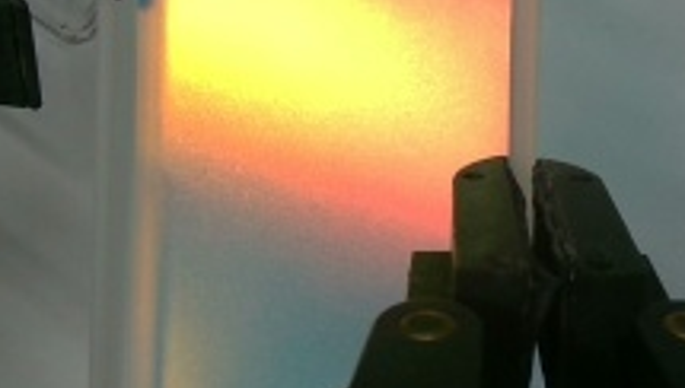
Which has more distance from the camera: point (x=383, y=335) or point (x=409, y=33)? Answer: point (x=409, y=33)
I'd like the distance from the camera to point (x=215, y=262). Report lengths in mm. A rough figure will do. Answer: 103
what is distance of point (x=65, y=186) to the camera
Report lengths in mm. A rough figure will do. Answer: 243
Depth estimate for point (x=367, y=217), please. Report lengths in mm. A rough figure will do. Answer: 100
